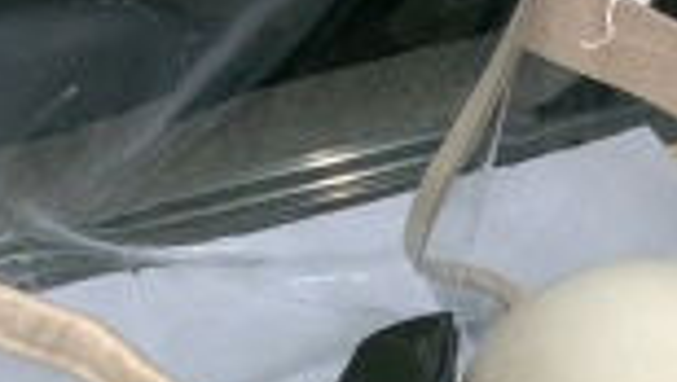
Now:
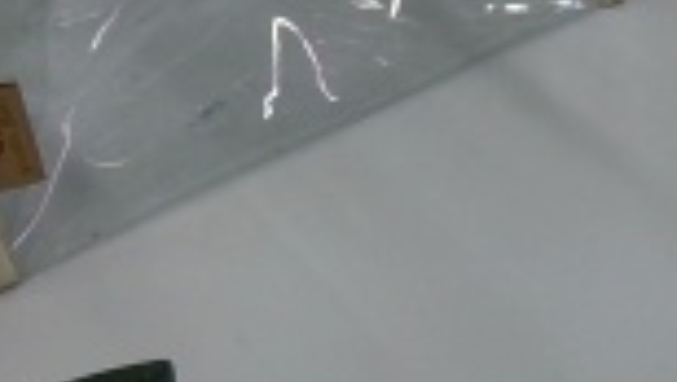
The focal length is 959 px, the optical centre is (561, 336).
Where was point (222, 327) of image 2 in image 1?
out of view
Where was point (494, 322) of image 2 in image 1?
out of view
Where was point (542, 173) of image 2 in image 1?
out of view
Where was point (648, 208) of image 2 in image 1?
out of view
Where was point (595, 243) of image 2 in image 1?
out of view
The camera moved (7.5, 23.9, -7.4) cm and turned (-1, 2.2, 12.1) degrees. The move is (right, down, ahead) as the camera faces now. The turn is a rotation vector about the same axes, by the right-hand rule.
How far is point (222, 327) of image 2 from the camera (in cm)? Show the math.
In image 1: out of view, so can't triangulate
Depth by eye ≈ 27.5 cm
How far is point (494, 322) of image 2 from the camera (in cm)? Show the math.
In image 1: out of view, so can't triangulate
Depth by eye ≈ 27.8 cm
